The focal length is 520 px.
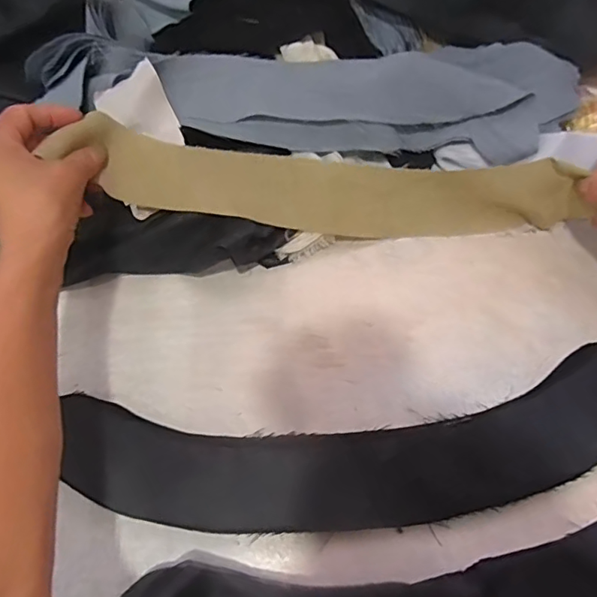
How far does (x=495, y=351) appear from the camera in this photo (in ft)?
1.35

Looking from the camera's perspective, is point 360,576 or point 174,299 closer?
point 360,576

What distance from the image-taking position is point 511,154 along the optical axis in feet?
1.44

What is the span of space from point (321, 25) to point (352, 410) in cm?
31.0

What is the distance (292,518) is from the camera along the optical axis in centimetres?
34.6

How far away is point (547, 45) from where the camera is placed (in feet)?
1.45

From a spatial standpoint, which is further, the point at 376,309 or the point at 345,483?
the point at 376,309

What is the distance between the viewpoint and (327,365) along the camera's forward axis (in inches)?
15.92

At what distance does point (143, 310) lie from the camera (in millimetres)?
421

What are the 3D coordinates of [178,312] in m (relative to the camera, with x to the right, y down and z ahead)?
(-0.097, 0.012, 0.420)

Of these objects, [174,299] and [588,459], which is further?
[174,299]

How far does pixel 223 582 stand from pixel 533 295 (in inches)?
12.58

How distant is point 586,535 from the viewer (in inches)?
13.65

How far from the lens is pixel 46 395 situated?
0.934ft

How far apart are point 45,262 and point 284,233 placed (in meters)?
0.18

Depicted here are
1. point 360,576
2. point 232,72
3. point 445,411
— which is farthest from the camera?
point 232,72

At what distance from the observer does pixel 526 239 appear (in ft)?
1.47

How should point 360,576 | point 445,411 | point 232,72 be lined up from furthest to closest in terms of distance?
1. point 232,72
2. point 445,411
3. point 360,576

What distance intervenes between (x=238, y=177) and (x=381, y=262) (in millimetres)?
136

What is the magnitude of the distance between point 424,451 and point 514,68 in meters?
0.31

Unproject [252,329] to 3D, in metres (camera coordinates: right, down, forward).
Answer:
(-0.037, 0.025, 0.414)

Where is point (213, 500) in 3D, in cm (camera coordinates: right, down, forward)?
(-5.8, 13.8, 34.9)

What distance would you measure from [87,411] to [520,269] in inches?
14.06
